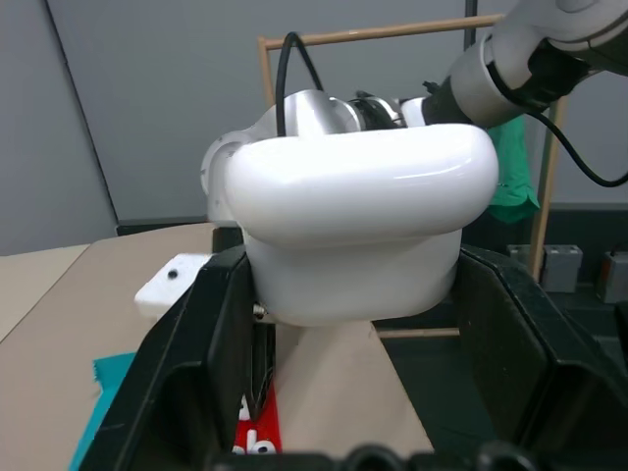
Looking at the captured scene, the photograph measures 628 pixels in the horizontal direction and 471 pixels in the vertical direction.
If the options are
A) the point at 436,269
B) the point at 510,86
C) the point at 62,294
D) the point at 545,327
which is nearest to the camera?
the point at 545,327

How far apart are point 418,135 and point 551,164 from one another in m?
0.907

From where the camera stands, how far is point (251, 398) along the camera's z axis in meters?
0.261

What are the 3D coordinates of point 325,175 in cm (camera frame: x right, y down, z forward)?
(0.2, -1.1, 6.9)

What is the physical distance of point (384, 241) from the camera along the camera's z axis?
7.5 cm

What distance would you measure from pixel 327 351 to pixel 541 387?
0.279 metres

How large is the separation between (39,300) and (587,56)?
59.8 cm

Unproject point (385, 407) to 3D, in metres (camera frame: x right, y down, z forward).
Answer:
(0.050, 0.119, 0.269)

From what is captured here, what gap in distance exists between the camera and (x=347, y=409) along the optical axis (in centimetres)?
27.1

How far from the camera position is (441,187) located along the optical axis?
0.068 m

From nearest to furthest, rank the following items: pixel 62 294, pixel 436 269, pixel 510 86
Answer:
pixel 436 269, pixel 510 86, pixel 62 294

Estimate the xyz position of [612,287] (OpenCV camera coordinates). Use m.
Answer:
(0.806, 0.137, 1.031)

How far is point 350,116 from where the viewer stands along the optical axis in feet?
1.049

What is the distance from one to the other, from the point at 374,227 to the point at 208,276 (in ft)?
0.113

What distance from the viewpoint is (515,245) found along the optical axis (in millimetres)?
1051

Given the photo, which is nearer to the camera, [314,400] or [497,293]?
[497,293]

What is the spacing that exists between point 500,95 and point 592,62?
0.057 metres

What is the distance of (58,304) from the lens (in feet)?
1.526

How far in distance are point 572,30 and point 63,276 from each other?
0.615 m

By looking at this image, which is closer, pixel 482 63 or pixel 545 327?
pixel 545 327

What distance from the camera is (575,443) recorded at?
61mm

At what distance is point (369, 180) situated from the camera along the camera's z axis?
6.9cm

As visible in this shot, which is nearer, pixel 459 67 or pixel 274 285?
pixel 274 285
